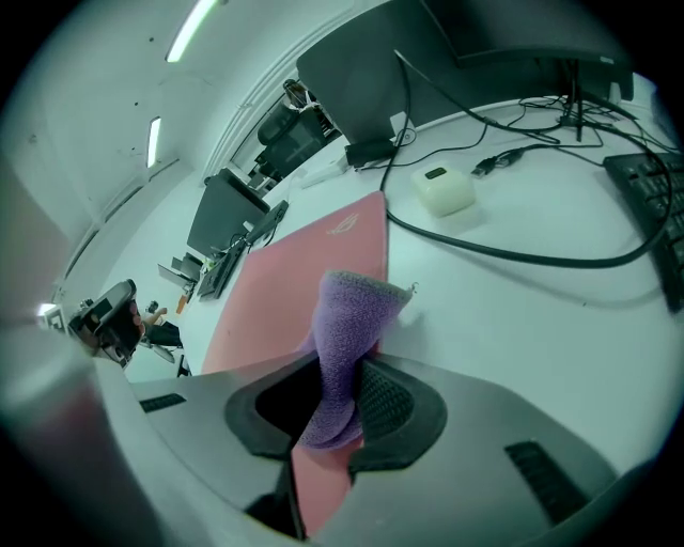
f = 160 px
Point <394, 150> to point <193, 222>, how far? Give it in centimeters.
Approx. 91.7 cm
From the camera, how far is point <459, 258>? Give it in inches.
Approx. 4.4 in
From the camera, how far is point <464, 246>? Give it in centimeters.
Approx. 10.6 cm
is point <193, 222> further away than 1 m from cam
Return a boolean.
False
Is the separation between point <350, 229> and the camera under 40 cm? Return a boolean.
True
